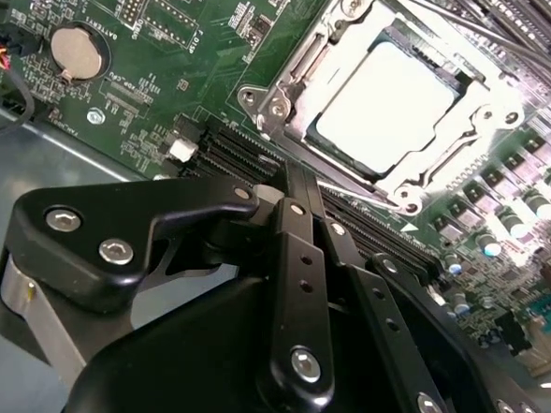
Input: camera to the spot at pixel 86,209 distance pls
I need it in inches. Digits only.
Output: 3.0
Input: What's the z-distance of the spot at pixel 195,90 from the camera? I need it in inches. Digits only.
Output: 6.1
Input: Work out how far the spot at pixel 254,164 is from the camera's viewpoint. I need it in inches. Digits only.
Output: 6.8
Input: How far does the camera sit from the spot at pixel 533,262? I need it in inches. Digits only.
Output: 7.8
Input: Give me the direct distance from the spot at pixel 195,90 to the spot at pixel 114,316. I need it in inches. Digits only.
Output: 4.3
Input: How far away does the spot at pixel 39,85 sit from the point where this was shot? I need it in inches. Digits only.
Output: 6.2
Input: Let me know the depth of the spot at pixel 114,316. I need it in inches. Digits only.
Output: 2.8
